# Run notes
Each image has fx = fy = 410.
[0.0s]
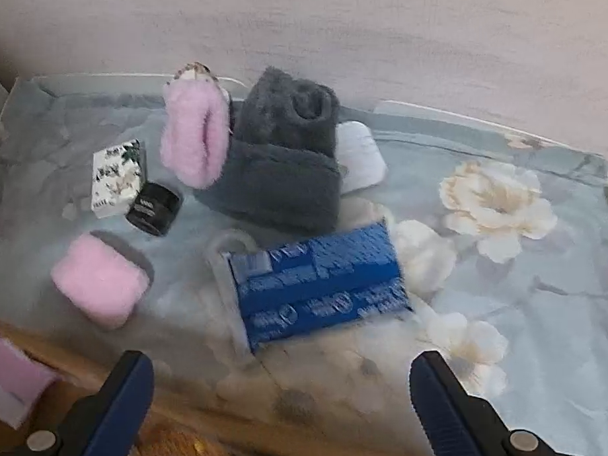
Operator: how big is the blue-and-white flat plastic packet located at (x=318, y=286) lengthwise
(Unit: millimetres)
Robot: approx. 115 mm
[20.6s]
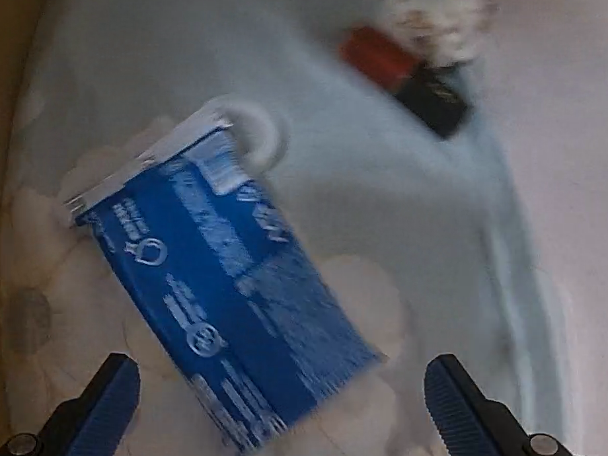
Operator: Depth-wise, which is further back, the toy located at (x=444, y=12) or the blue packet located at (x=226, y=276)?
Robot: the toy
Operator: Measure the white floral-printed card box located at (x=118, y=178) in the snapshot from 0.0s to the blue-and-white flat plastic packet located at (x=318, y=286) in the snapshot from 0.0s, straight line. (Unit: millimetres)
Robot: approx. 196 mm
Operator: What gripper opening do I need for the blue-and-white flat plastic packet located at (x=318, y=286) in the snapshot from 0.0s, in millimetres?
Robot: approx. 62 mm
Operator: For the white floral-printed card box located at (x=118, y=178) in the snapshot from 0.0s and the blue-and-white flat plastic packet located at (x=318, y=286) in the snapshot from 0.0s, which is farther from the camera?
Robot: the white floral-printed card box
